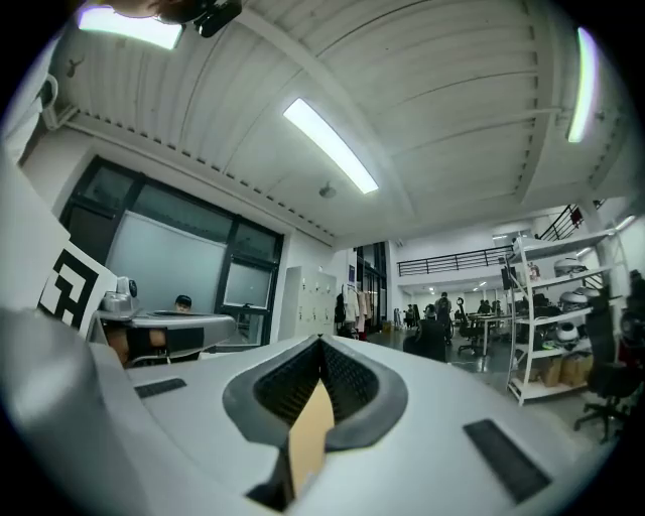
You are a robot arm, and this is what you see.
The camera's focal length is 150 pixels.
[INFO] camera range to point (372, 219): 8.9 ft.
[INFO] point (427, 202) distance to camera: 6.6 ft.
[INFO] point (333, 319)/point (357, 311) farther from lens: Point (357, 311).
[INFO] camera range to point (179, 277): 5.4 ft.
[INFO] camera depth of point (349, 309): 10.6 ft.
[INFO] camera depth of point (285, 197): 7.6 ft.
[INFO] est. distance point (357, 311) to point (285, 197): 9.0 ft.
